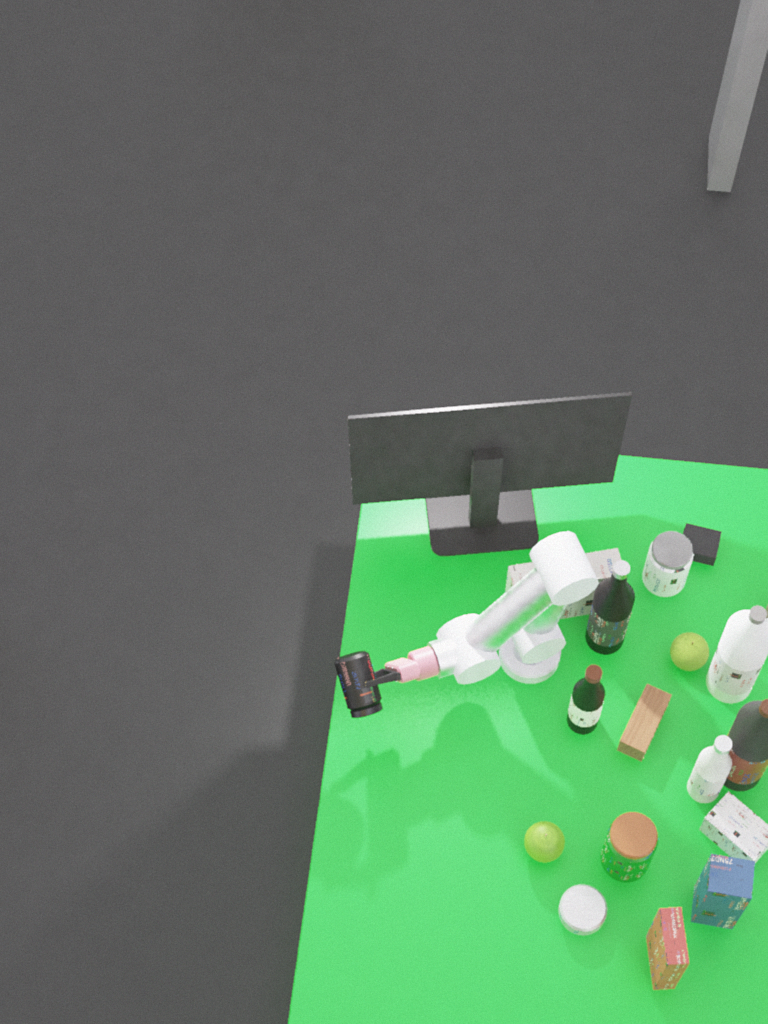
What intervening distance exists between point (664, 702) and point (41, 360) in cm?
199.6

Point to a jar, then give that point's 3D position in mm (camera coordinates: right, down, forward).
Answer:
[629, 847], at (429, 586, 2951)

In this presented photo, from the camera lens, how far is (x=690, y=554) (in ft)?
10.645

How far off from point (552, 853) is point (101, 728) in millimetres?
1277

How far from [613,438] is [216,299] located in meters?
1.590

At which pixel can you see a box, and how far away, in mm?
(703, 543), 3363 mm

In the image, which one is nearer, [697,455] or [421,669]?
[421,669]

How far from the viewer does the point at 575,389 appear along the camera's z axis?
431.3 cm

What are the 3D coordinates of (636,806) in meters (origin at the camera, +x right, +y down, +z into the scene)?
(0.469, 0.547, 3.141)

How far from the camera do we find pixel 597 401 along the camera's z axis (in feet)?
10.112

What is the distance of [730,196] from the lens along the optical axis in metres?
4.605

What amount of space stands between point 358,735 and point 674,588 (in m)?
0.683

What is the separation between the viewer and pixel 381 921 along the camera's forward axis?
3044mm

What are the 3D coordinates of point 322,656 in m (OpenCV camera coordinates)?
(-0.144, 0.339, 3.965)

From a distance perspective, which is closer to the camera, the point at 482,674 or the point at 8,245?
the point at 482,674

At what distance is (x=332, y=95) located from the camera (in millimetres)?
4797

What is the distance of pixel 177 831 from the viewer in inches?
148.27

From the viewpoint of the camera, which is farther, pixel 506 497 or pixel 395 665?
pixel 506 497

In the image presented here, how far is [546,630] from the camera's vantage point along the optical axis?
3.114 metres
